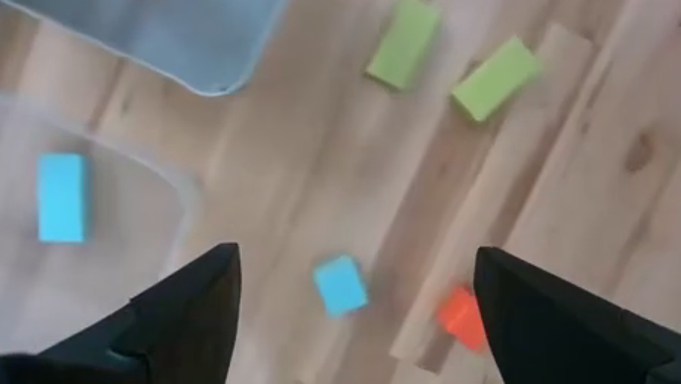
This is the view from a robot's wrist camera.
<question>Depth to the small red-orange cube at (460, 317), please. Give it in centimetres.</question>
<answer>About 34.5 centimetres.</answer>
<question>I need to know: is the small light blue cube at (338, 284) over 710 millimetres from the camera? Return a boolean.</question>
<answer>False</answer>
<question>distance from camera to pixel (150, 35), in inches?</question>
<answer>About 13.0 inches.</answer>
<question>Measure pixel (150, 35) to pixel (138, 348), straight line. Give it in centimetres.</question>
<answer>About 31.5 centimetres.</answer>
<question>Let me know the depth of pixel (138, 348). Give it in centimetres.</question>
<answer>About 6.2 centimetres.</answer>
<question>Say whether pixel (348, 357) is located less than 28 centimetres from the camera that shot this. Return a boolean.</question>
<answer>False</answer>
